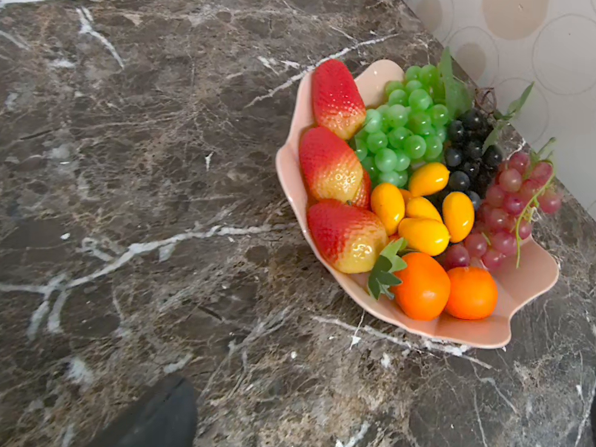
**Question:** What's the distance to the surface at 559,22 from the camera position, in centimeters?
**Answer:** 47.3

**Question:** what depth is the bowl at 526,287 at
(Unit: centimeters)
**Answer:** 30.3

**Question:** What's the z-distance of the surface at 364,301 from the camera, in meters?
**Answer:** 0.243

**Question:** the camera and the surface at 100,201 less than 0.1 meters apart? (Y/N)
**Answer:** N.

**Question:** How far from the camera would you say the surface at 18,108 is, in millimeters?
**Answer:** 323

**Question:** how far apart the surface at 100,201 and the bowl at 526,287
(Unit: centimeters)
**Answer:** 31.4

